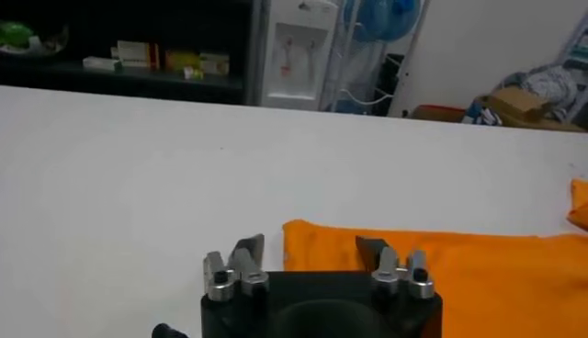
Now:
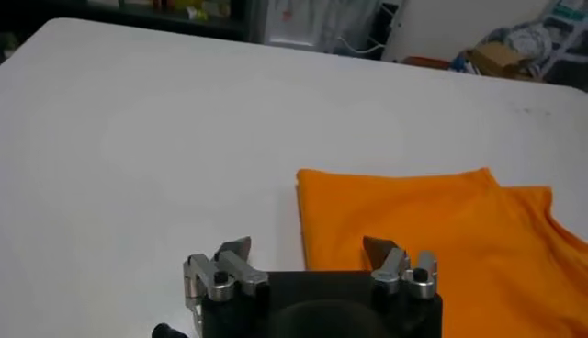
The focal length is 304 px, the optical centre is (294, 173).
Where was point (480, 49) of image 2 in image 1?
[497, 94]
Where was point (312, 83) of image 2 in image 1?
[276, 154]
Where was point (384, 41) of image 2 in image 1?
[392, 91]
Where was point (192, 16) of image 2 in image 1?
[188, 76]
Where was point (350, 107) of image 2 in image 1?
[328, 190]
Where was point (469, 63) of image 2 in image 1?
[486, 110]
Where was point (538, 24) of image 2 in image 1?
[557, 66]
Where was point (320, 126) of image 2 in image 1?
[269, 232]
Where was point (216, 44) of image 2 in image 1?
[151, 106]
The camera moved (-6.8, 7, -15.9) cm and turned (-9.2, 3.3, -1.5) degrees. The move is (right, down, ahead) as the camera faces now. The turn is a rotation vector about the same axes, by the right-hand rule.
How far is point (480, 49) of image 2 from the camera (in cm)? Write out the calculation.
Same point in image 1: (497, 94)
Lens distortion: small
Corrected for the turn = (497, 94) rotated by (9.2, -3.3, 1.5) degrees = (485, 49)
Disparity in x = 485 - 480 = 5 px, too small to triangulate
Depth by eye ≈ 208.0 cm
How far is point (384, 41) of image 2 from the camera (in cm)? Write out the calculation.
Same point in image 1: (392, 91)
Lens distortion: small
Corrected for the turn = (392, 91) rotated by (9.2, -3.3, 1.5) degrees = (381, 40)
Disparity in x = 381 - 384 = -3 px, too small to triangulate
Depth by eye ≈ 175.9 cm
